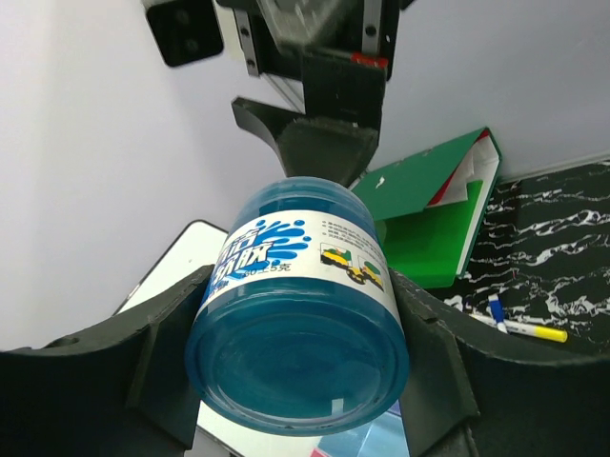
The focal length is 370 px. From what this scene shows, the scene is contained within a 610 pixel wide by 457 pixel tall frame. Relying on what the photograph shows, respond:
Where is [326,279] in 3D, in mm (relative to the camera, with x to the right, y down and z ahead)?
(5, 12, 94)

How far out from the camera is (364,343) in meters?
0.095

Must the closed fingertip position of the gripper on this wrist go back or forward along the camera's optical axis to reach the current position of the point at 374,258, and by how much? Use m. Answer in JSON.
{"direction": "back", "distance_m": 0.035}

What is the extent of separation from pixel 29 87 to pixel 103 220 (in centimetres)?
24.5

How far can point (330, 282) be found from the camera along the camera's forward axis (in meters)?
0.093

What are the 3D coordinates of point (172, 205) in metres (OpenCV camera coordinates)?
(-0.258, -0.052, 0.713)

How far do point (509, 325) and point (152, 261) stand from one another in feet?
1.919

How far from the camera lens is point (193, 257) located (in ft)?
2.232

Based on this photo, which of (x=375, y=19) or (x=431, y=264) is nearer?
(x=375, y=19)

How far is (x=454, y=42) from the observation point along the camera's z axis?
61.5 centimetres

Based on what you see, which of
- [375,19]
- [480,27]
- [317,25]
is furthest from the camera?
[480,27]

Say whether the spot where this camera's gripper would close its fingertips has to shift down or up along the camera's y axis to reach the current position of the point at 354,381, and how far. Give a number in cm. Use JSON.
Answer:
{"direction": "down", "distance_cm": 2.2}

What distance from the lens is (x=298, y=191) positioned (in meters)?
0.133

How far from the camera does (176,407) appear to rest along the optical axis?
107mm

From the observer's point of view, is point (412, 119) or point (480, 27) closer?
point (480, 27)

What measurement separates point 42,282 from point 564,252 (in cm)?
76.9

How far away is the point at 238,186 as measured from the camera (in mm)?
789

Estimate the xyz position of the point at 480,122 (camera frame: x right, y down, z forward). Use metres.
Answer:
(0.330, -0.208, 0.698)

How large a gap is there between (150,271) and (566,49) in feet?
2.492

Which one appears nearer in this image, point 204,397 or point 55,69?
point 204,397

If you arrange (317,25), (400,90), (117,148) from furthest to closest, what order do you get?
1. (400,90)
2. (117,148)
3. (317,25)

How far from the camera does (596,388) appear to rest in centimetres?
4.6

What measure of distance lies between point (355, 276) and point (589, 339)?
0.431m

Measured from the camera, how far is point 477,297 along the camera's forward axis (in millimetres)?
538

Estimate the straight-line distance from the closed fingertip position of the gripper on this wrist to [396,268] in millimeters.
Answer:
593

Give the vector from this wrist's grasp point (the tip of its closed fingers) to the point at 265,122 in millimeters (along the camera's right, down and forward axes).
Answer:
(-24, -88, 82)

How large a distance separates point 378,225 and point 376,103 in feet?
2.218
